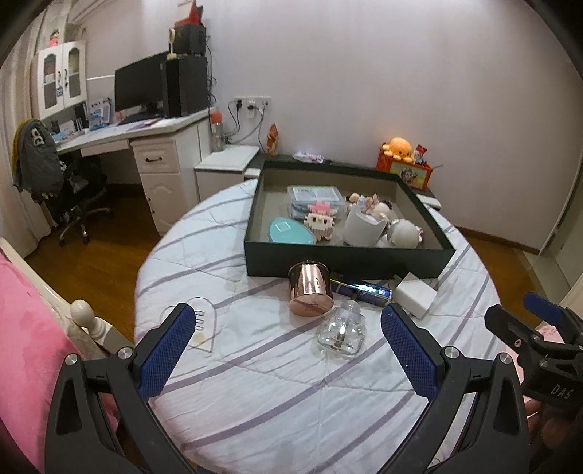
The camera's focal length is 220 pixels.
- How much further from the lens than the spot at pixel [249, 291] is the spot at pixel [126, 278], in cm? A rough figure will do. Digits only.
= 80
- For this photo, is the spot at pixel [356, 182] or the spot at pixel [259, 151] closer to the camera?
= spot at pixel [356, 182]
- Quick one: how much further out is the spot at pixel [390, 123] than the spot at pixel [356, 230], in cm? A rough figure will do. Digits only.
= 90
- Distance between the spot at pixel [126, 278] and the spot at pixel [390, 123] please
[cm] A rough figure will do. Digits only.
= 188
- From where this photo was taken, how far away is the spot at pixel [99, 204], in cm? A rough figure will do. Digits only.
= 158
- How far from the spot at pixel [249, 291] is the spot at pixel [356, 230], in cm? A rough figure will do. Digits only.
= 16
